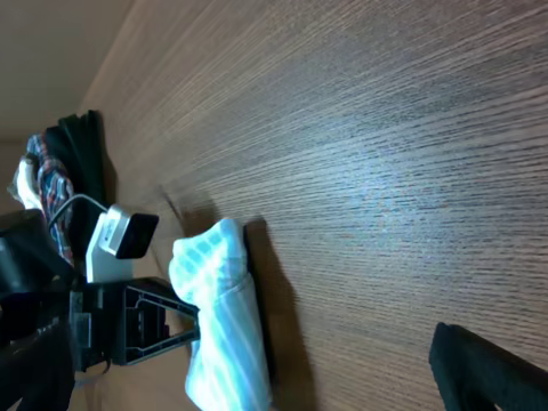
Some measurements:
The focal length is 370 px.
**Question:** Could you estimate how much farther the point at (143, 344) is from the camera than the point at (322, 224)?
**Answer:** Something like 84 millimetres.

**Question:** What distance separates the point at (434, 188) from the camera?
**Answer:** Close to 154 millimetres.

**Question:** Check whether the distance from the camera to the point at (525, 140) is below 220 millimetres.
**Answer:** yes

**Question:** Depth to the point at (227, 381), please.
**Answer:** It's roughly 236 millimetres from the lens.

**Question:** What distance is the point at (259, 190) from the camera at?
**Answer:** The point at (259, 190) sits about 252 millimetres away.

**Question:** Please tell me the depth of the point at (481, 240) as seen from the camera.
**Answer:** Its depth is about 141 millimetres.

